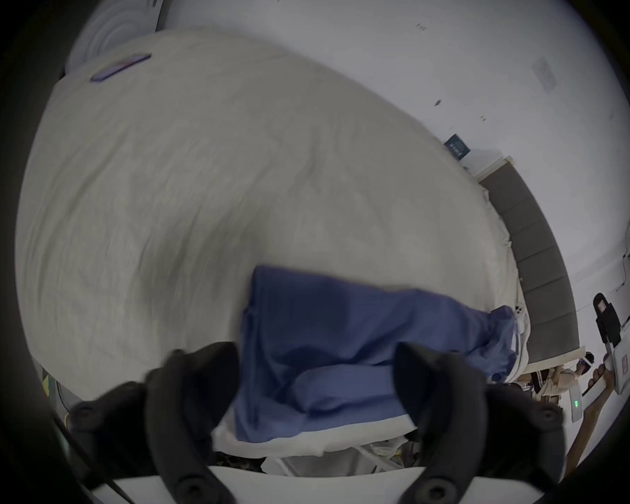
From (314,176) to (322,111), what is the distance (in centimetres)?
20.2

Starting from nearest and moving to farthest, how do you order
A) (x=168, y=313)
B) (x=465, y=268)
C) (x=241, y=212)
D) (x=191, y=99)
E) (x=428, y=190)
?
1. (x=168, y=313)
2. (x=241, y=212)
3. (x=191, y=99)
4. (x=465, y=268)
5. (x=428, y=190)

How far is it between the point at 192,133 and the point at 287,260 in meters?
0.197

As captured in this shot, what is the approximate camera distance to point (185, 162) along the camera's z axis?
0.168m

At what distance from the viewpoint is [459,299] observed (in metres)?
0.312

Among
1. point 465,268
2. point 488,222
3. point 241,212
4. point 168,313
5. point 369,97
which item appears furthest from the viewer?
point 488,222

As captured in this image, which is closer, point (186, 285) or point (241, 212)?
point (186, 285)

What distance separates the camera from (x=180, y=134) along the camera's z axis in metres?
0.175

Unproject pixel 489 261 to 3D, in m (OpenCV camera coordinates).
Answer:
(0.561, 0.030, 0.477)

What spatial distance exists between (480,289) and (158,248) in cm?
61.2

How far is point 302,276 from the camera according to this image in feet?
0.571

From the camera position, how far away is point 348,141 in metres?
0.322

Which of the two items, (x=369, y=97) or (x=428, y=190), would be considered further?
(x=369, y=97)

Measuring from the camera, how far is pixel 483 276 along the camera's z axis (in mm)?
413

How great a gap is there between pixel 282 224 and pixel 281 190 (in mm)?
43

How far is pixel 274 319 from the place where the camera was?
14.8 centimetres

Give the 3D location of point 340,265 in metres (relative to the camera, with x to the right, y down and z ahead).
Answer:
(0.027, 0.014, 0.209)

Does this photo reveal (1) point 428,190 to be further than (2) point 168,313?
Yes

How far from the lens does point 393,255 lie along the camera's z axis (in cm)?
25.8

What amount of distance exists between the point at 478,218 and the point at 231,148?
2.601 feet

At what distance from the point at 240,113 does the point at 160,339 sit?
29.3cm

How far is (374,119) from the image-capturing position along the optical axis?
1.474 ft

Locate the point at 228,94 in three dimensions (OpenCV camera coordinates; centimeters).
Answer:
(-14.2, -26.0, 23.9)
